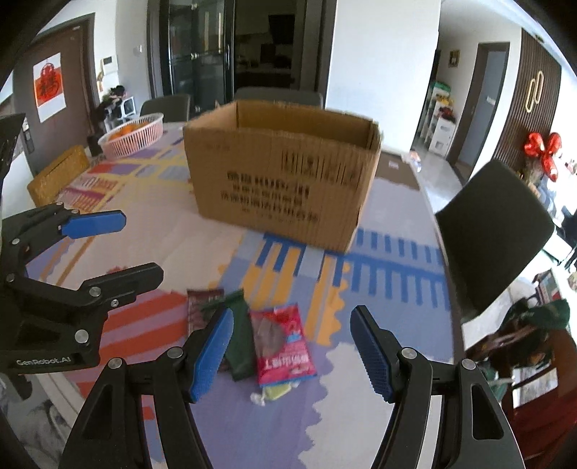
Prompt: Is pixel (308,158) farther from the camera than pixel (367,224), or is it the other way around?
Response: pixel (367,224)

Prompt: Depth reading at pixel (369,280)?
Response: 0.267 m

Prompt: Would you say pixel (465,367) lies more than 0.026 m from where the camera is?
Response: yes

